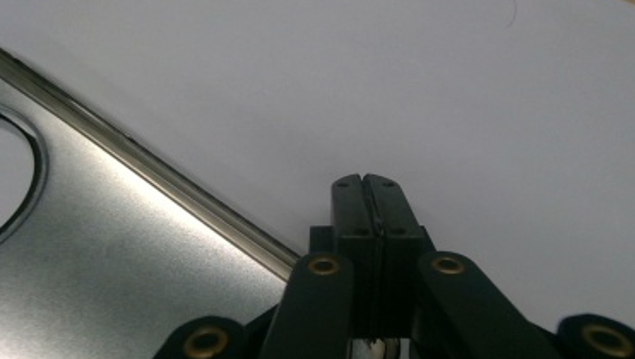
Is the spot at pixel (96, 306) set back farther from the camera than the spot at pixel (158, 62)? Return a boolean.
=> false
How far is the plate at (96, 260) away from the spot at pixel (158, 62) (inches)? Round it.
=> 3
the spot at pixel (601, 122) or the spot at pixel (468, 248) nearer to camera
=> spot at pixel (468, 248)
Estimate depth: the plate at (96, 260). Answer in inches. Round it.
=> 4
